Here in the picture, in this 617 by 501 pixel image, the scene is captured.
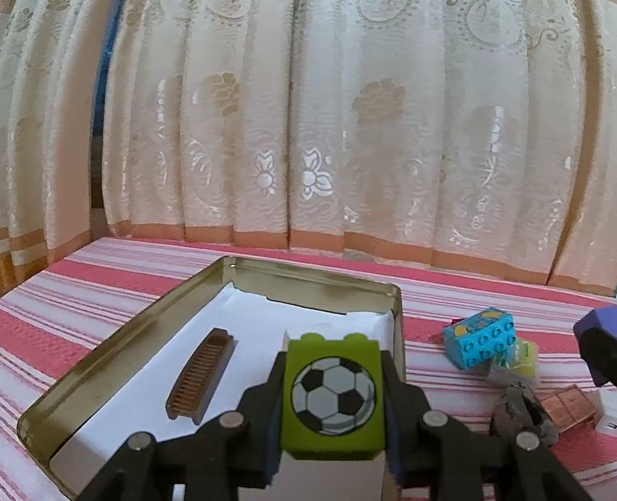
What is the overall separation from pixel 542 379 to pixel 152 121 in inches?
25.98

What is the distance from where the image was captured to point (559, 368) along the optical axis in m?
0.246

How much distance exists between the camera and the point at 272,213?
500 mm

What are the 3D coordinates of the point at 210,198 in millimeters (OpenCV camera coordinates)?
(-167, -90, 509)

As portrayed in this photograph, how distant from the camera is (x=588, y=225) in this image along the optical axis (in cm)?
42.0

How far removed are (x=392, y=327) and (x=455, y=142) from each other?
334 mm

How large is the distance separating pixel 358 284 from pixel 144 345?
0.215 m

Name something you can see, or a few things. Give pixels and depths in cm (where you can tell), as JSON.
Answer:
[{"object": "white plug", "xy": [611, 423]}, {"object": "open gold tin", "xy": [103, 362], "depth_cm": 16.9}, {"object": "copper-coloured box", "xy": [573, 405], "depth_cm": 17.1}, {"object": "cyan brick", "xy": [479, 344], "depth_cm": 23.7}, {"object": "brown comb", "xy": [201, 375], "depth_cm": 19.9}]

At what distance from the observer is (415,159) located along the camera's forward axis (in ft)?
1.447

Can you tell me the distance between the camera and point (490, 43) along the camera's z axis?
14.05 inches

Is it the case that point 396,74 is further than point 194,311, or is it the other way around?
point 396,74

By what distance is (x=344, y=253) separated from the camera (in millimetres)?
528

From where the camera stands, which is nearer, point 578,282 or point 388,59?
point 388,59

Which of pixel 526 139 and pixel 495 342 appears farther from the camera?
pixel 526 139

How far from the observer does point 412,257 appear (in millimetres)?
502

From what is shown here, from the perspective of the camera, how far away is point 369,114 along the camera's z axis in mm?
454

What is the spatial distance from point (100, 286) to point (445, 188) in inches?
21.22

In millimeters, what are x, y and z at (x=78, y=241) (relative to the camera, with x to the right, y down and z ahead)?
(-439, -29, 473)
